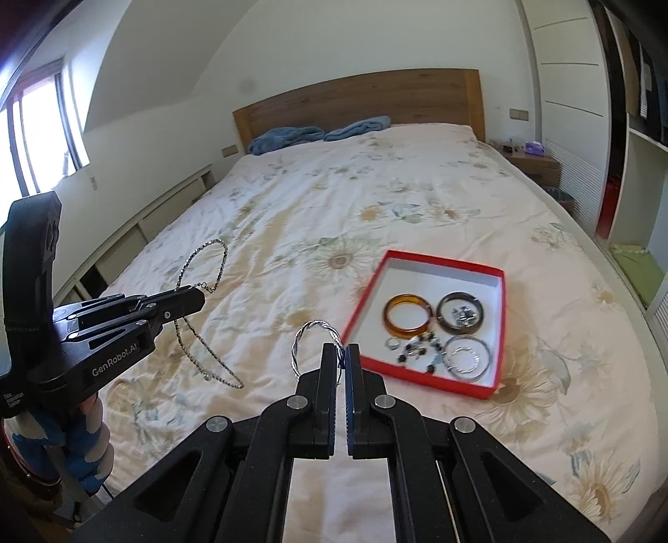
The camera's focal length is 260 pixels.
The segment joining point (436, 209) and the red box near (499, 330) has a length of 39.6 centimeters.
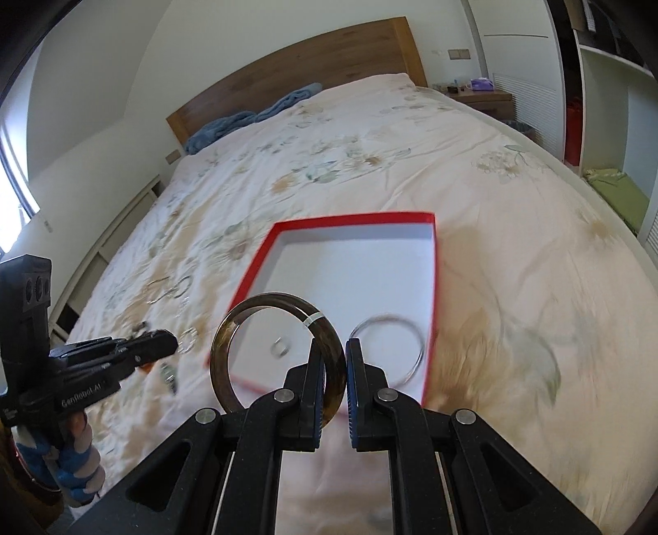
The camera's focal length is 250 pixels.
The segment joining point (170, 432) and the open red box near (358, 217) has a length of 35.7 centimeters.
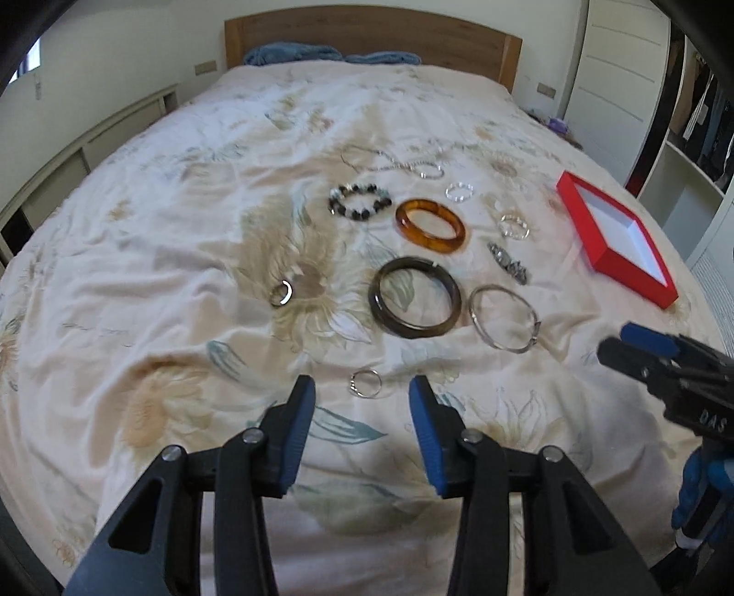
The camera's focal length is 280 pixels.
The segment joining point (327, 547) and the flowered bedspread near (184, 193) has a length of 36.4 centimeters.
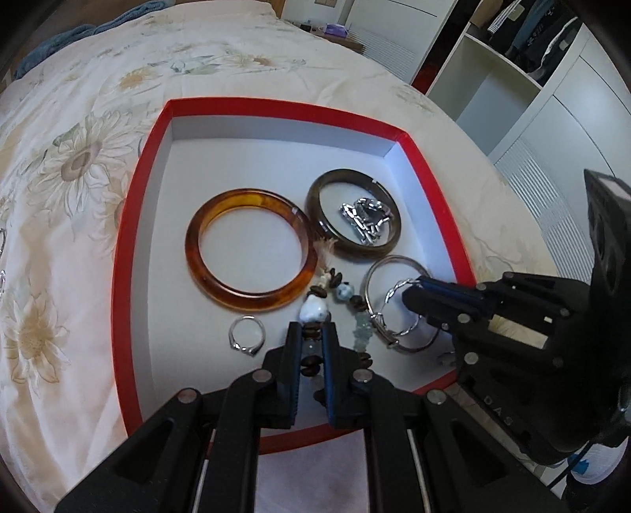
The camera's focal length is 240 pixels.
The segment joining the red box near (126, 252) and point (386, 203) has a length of 17.6 centimeters.
